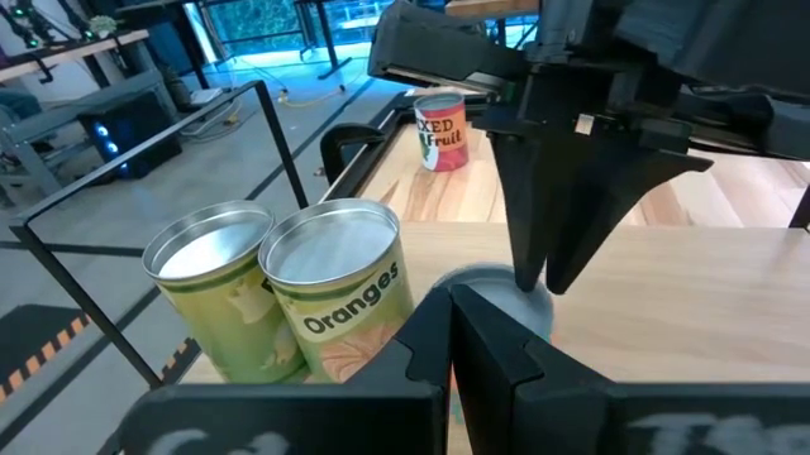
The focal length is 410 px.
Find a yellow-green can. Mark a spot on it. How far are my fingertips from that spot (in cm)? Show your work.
Where the fingertips would meet: at (447, 303), depth ≈ 11.0 cm
Yellow-green can: at (330, 252), depth ≈ 19.4 cm
Ahead = object depth − fingertip depth = 19.4 − 11.0 = 8.4 cm
Right of the fingertips ≈ -4.7 cm
Down from the fingertips ≈ -0.9 cm
Total distance = √(ahead² + right² + down²) = √(8.4² + (-4.7)² + (-0.9)²) = 9.7 cm
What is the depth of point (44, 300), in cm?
185.5
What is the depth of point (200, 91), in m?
3.610
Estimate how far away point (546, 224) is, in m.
0.171
